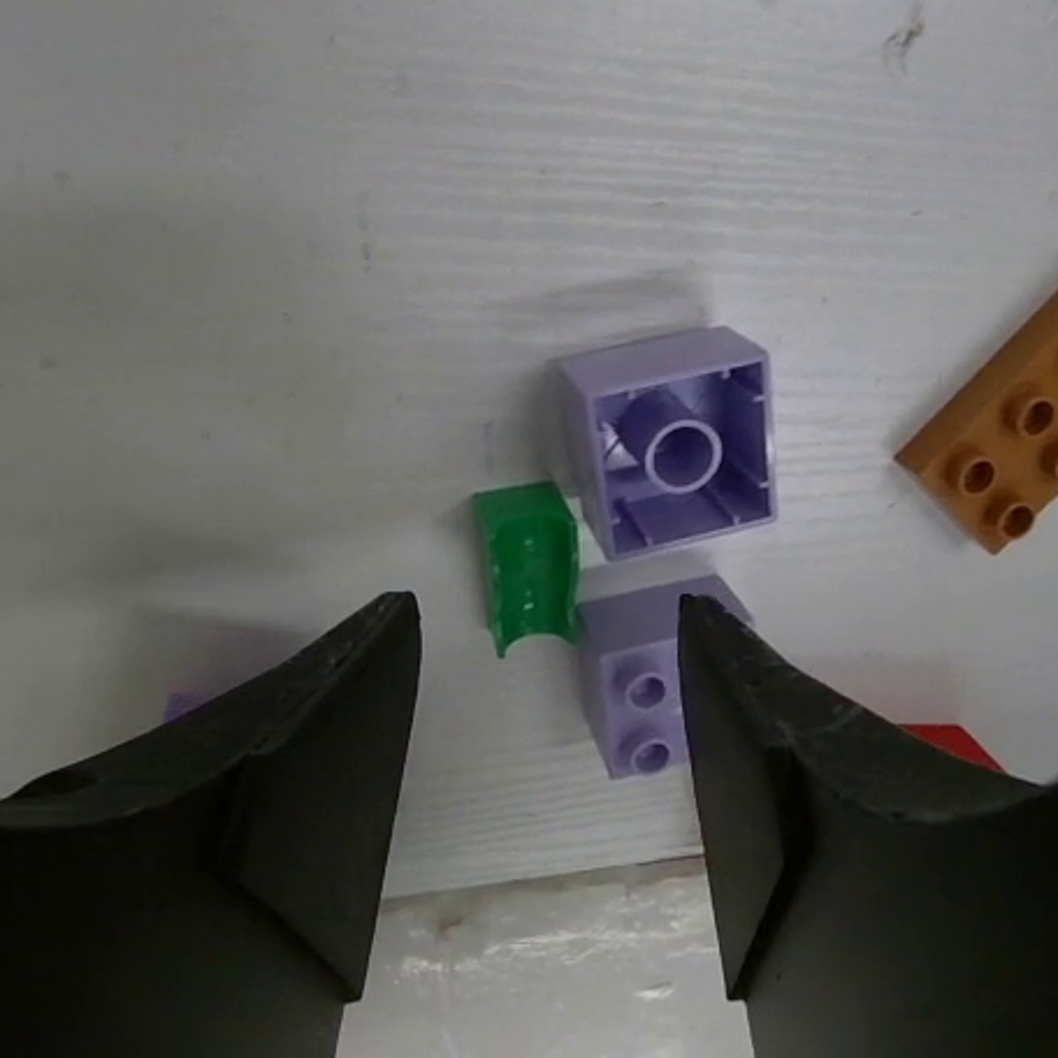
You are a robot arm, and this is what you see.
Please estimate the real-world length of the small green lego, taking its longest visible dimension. ~1.1 inches
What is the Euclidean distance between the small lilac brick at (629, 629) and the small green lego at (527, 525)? ~1.2 inches
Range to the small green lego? ~6.4 inches
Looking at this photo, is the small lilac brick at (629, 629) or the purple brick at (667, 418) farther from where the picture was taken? the small lilac brick
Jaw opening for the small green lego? ~0.7 inches
